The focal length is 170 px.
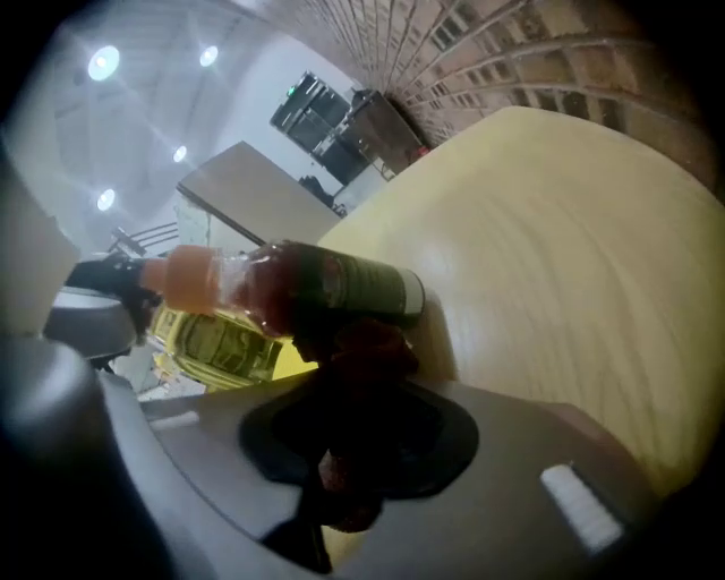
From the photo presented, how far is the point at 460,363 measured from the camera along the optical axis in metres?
0.098

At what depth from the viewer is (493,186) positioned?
0.477 feet

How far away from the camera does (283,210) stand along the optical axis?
4.902 feet

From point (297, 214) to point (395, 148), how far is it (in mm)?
1131

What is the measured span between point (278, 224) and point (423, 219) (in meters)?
1.551

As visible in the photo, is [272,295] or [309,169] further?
[309,169]

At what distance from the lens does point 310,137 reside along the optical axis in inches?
138.56

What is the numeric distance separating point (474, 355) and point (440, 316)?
4.0cm

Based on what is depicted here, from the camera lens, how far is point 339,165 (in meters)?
4.064

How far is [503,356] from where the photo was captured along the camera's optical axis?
8.1cm

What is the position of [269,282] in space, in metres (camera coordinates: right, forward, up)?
(-0.051, 0.087, 0.000)

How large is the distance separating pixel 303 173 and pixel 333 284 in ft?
17.246

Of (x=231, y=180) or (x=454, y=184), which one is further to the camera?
(x=231, y=180)

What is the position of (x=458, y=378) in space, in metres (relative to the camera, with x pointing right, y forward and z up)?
(0.062, 0.094, -0.062)

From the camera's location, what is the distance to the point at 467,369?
0.093m

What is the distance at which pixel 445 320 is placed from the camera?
0.401ft

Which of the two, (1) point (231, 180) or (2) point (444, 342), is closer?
(2) point (444, 342)
